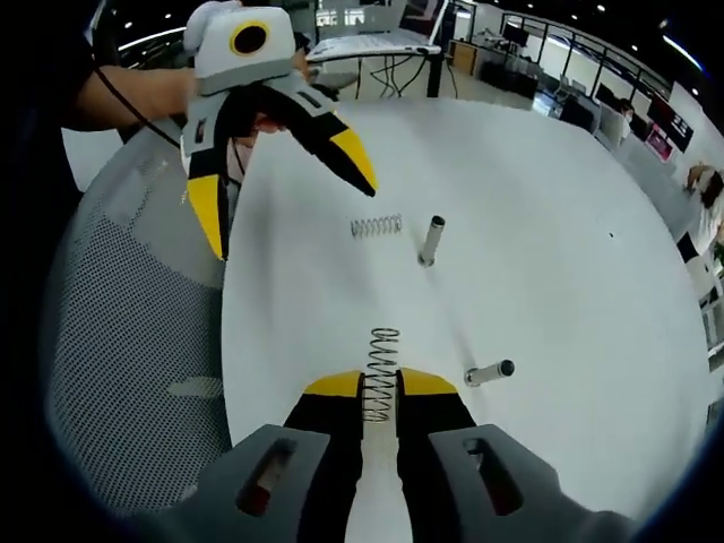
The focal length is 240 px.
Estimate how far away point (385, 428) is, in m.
0.153
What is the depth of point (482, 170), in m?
0.320
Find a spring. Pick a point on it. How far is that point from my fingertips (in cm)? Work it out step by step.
Where the fingertips would meet: pixel (379, 377), depth ~ 12.5 cm
Spring: pixel (382, 225), depth ~ 25.5 cm
Ahead = object depth - fingertip depth = 25.5 - 12.5 = 13.0 cm
Right of the fingertips ~ 0.7 cm
Down from the fingertips ~ -10.7 cm
Total distance = sqrt(ahead**2 + right**2 + down**2) = sqrt(13.0**2 + 0.7**2 + (-10.7)**2) = 16.9 cm
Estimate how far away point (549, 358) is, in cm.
17.5
